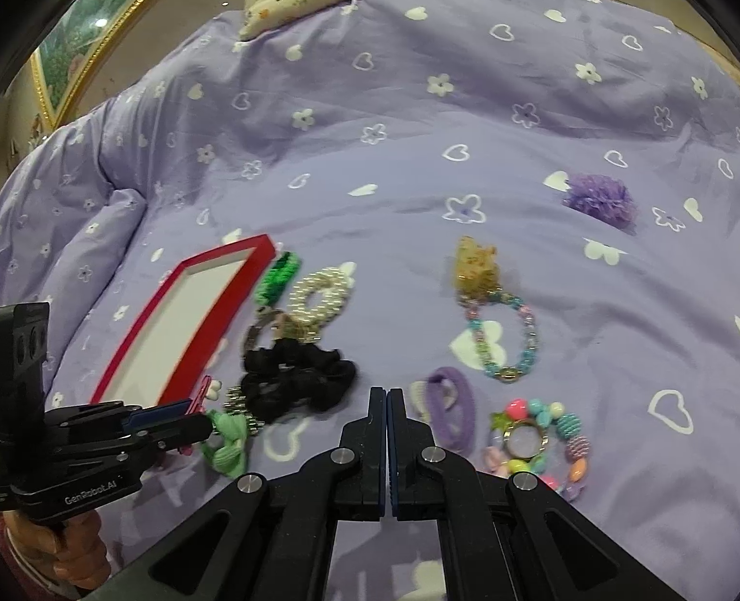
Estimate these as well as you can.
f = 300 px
Give the depth of the surface at [216, 421] relative to the camera. Tell me briefly. Somewhere near 6.4 inches.
Given the surface at [407, 134] and the surface at [191, 249], return the one closer to the camera. Answer in a sentence. The surface at [407, 134] is closest.
From the camera's point of view, which is nearer: the surface at [575, 381] or the surface at [294, 335]? Tell me briefly. The surface at [575, 381], I think.
